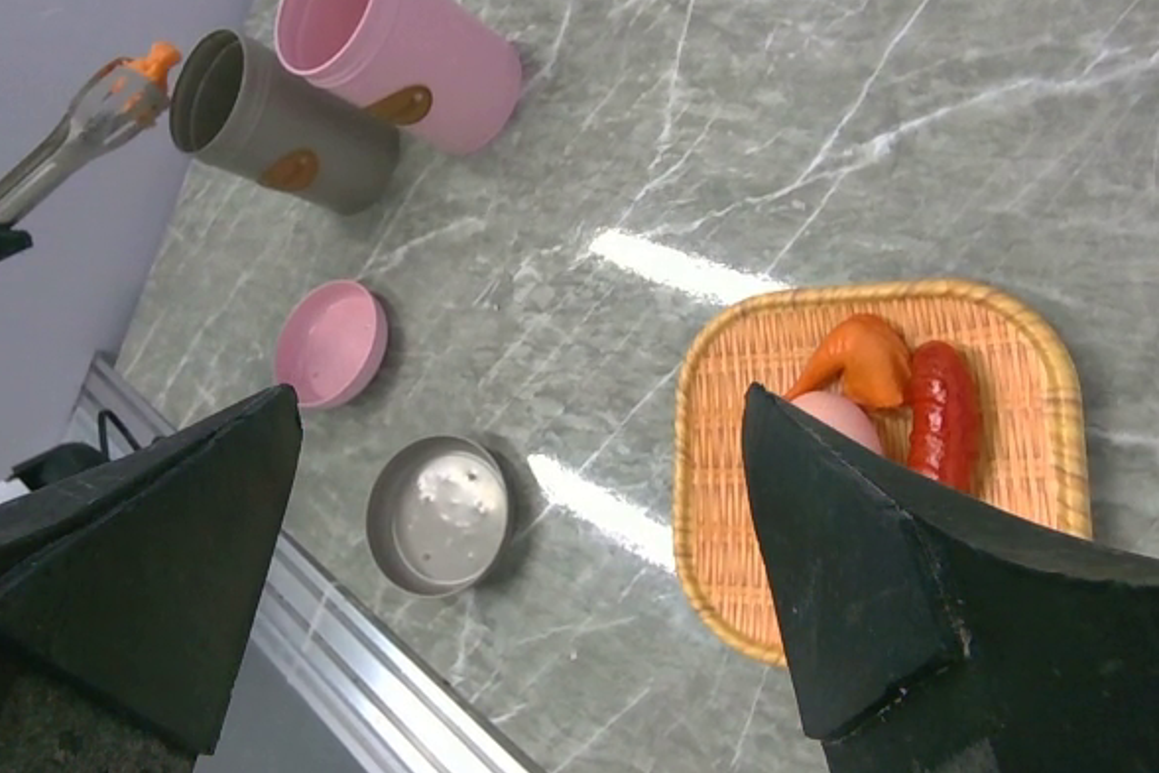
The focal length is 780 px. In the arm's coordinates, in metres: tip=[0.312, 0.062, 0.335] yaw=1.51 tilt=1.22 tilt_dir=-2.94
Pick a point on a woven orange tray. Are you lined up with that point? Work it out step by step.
Woven orange tray: at (762, 337)
Spot straight below the gripper: (891, 477)
Gap right in the image: about -0.058 m
Gap up in the image: about 0.080 m
Image right, in the arm's axes = (cos(yaw), sin(yaw)) = (cos(1.51), sin(1.51)) = (0.061, 0.998)
Image up, in the arm's axes = (-sin(yaw), cos(yaw)) = (-0.998, 0.061)
Move = gap right * image right + gap up * image up = -0.058 * (0.061, 0.998) + 0.080 * (-0.998, 0.061) = (-0.083, -0.053) m
Target = tip + move = (0.312, 0.062) + (-0.083, -0.053) = (0.229, 0.009) m
Distance to move = sqrt((-0.083)^2 + (-0.053)^2) = 0.098 m
Lined up (within 0.02 m)? 0.098 >= 0.02, so no
